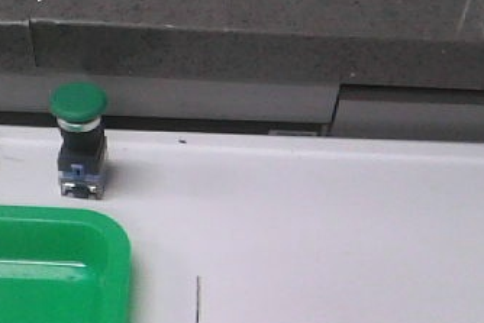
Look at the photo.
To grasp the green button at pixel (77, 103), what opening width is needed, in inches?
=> 1.4in
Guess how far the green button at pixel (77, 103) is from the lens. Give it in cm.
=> 46.5cm
